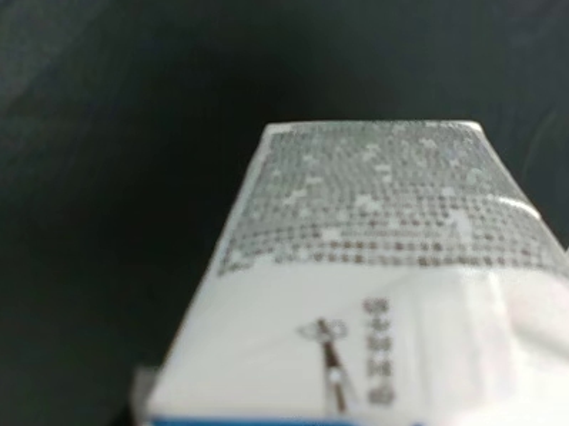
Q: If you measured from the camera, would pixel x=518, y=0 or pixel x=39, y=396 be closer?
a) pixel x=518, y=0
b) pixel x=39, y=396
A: b
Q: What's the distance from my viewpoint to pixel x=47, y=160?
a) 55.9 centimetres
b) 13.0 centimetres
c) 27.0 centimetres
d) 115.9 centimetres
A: c
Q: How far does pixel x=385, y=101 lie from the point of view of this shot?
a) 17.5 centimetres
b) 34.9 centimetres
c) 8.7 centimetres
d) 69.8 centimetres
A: b
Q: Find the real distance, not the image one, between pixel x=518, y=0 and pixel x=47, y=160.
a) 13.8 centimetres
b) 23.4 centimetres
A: b
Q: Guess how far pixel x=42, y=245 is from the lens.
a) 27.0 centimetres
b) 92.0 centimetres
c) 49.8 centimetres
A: a
